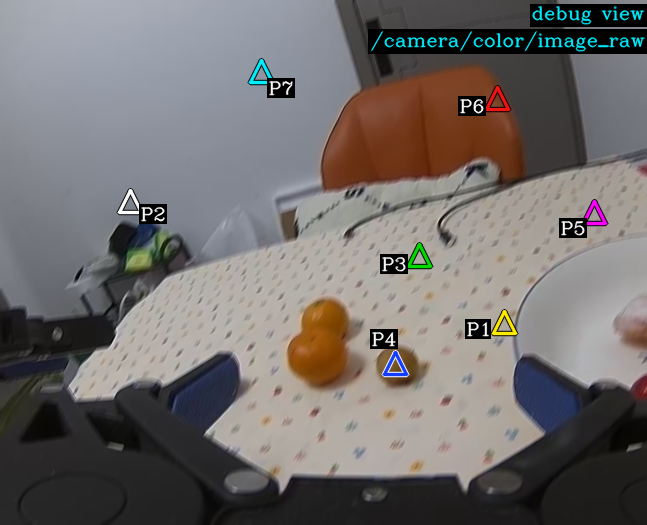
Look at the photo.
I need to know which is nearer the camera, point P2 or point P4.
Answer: point P4
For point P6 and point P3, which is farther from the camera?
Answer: point P6
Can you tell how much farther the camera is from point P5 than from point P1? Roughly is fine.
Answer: 98 millimeters
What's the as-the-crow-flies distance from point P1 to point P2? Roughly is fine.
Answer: 2057 millimeters
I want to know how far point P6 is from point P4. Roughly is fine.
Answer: 716 millimeters
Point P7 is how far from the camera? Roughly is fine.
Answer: 1673 millimeters
